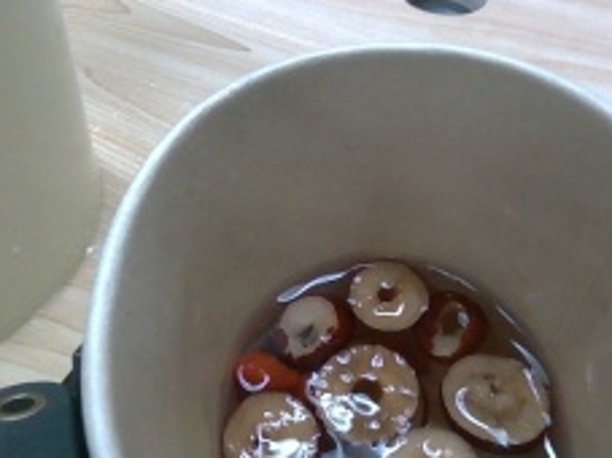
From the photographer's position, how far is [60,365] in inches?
7.00

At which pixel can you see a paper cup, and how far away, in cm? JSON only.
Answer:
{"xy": [427, 278], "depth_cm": 13.7}

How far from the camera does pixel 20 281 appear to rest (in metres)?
0.178

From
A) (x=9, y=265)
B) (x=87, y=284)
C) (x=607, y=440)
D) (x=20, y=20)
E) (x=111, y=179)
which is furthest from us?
(x=111, y=179)

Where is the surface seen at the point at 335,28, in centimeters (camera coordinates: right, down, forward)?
(1.5, -10.2, 30.1)

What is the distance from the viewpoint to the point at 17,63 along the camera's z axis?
15.2 centimetres

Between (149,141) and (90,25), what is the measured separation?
0.096 meters

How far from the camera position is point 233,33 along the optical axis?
296 mm

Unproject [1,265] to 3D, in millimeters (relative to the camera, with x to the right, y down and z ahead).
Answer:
(-86, 10, 169)

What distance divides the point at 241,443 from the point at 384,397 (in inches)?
1.10

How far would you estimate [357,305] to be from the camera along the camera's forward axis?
0.421 ft

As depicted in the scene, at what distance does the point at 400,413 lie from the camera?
10.8 cm

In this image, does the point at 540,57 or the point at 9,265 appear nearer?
the point at 9,265

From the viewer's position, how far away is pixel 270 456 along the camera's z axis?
0.103m

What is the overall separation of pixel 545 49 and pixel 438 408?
238mm

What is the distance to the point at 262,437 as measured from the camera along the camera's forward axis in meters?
0.105

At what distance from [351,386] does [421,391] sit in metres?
0.014

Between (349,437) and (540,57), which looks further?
(540,57)
